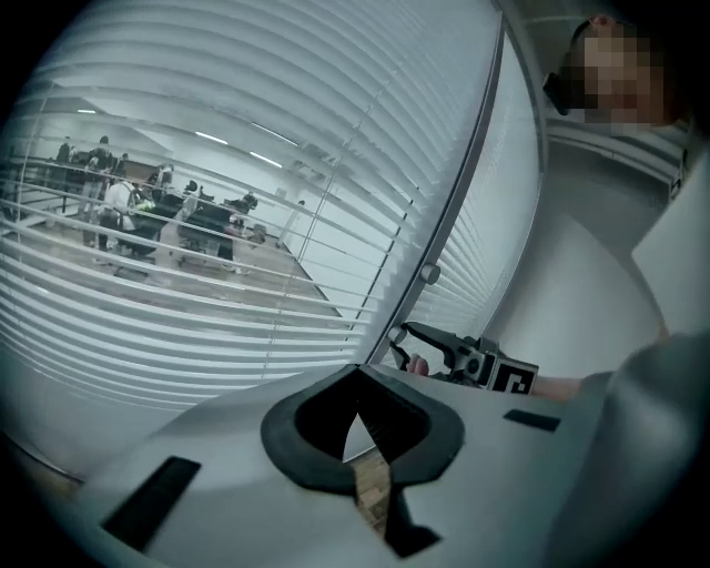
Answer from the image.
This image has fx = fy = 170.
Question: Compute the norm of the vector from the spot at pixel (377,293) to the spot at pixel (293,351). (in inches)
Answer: ~6.5 inches

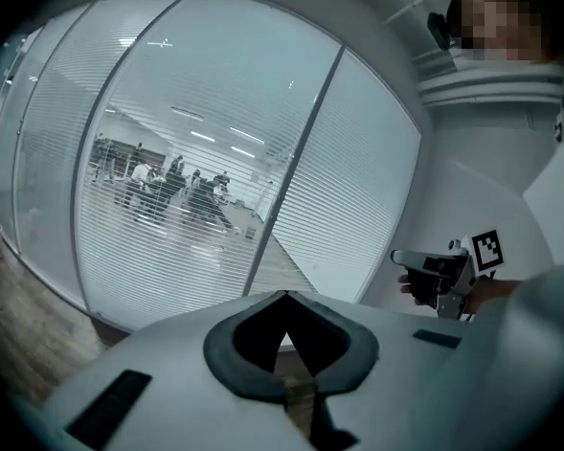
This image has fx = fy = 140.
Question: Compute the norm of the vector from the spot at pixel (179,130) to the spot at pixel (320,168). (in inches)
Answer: ~27.9 inches

